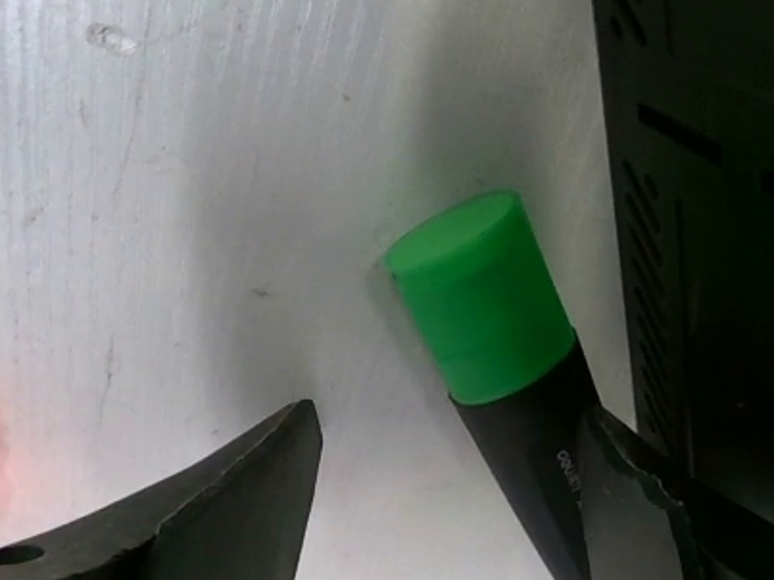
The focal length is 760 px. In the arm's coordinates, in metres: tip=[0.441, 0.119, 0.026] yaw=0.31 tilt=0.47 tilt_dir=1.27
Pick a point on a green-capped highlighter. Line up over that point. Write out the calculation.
Green-capped highlighter: at (469, 271)
Going straight down, the gripper lands at: (436, 398)
Error right in the picture ≈ 0.003 m
Error up in the picture ≈ 0.036 m
Picture right, in the arm's axes = (cos(yaw), sin(yaw)) = (cos(0.31), sin(0.31)) = (0.952, 0.305)
Picture up, in the arm's axes = (-sin(yaw), cos(yaw)) = (-0.305, 0.952)
Move = error right * picture right + error up * picture up = 0.003 * (0.952, 0.305) + 0.036 * (-0.305, 0.952) = (-0.008, 0.035) m
Target = tip + move = (0.441, 0.119) + (-0.008, 0.035) = (0.433, 0.154) m
Length of the move = sqrt((-0.008)^2 + 0.035^2) = 0.036 m
Lined up already (within 0.02 m)? 0.036 >= 0.02, so no
